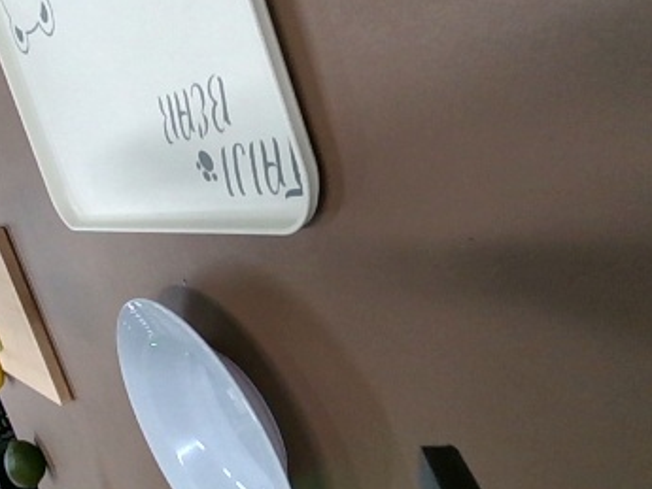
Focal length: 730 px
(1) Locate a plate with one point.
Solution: column 206, row 438
